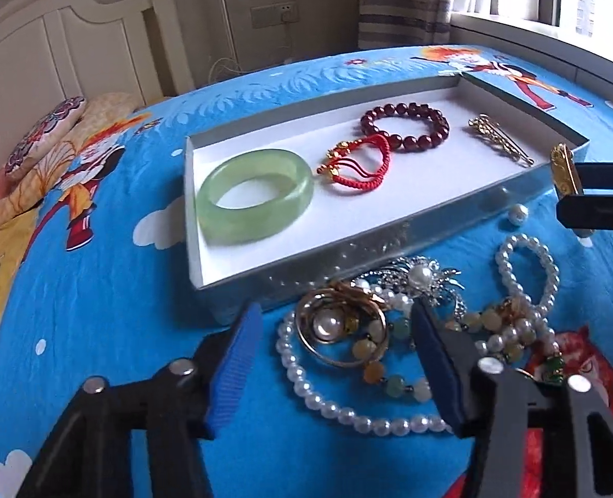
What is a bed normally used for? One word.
Sleeping
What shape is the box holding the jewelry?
The box is rectangular.
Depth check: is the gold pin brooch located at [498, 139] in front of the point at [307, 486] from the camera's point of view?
nope
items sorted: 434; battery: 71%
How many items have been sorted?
434 items have been sorted.
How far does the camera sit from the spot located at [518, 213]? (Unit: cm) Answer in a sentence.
I'd estimate 15.9 cm.
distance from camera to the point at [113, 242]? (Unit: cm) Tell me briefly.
Roughly 21.5 cm from the viewpoint.
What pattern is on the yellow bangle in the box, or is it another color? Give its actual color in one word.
Green
